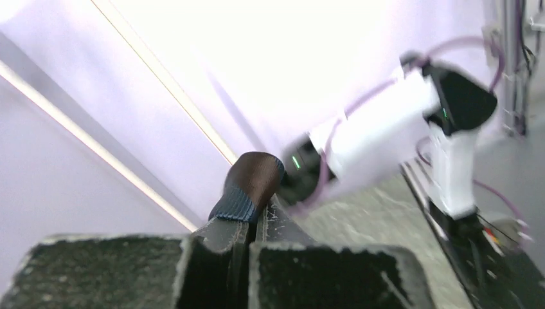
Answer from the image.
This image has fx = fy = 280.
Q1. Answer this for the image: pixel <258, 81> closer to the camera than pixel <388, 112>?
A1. Nope.

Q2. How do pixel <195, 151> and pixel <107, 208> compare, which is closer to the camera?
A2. Pixel <107, 208>.

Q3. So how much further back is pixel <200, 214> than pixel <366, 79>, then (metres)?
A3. Roughly 0.312 m.

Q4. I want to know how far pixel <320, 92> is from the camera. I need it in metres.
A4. Roughly 0.726 m.

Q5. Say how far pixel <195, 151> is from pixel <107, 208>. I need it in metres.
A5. Roughly 0.281 m.

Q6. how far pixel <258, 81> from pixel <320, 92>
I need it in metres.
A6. Roughly 0.163 m.

